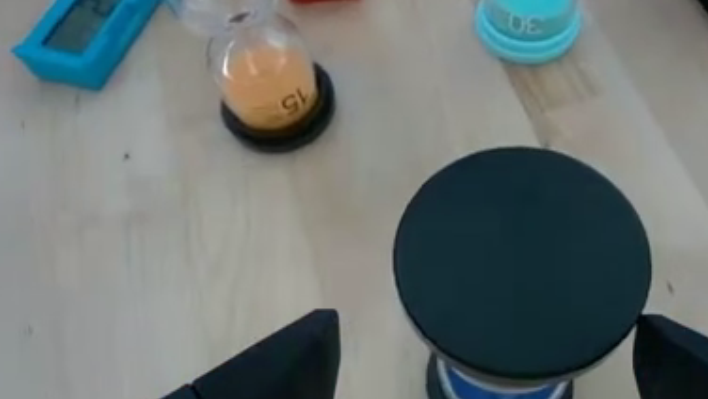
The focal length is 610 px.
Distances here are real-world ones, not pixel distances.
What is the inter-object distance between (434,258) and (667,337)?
0.04 meters

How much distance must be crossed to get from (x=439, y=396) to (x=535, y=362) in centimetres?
9.8

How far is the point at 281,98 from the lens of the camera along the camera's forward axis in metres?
0.23

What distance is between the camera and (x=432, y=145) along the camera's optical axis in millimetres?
240

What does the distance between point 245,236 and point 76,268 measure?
0.06 meters

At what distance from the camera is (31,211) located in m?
0.26

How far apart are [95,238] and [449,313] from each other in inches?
7.20

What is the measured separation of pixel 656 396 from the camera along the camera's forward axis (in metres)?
0.09

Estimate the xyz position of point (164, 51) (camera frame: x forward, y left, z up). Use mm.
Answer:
(287, 83, 66)

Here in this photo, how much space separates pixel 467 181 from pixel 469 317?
2.6 centimetres

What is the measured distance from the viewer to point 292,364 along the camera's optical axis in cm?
8.3

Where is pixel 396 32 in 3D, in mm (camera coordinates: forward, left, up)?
(272, -20, 73)

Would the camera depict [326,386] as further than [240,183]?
No

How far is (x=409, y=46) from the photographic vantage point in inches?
10.51

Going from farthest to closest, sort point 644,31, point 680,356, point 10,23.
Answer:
point 10,23 → point 644,31 → point 680,356

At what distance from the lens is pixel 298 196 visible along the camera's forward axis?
0.784 ft

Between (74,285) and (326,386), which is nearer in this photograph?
(326,386)

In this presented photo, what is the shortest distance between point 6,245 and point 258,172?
100 millimetres

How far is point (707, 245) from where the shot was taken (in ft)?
0.66

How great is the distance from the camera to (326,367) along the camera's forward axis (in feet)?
0.32

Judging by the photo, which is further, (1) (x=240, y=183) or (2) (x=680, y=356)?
(1) (x=240, y=183)

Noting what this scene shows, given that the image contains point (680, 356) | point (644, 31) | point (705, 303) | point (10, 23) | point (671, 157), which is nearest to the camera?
point (680, 356)

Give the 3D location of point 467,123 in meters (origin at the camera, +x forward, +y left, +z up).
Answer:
(0.243, -0.046, 0.030)
